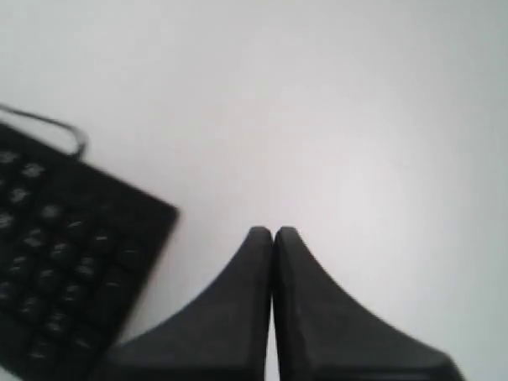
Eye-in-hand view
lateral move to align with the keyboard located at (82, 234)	left: 4.7 inches
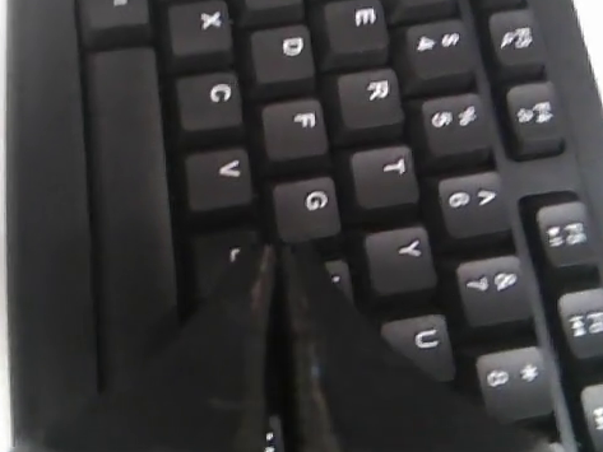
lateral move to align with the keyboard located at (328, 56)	right: 0.5 inches
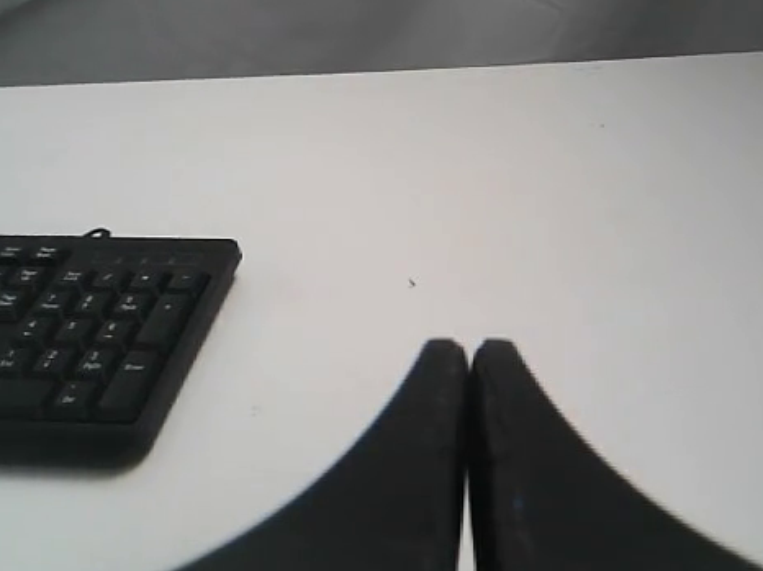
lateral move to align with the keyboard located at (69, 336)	left: 6.9 inches
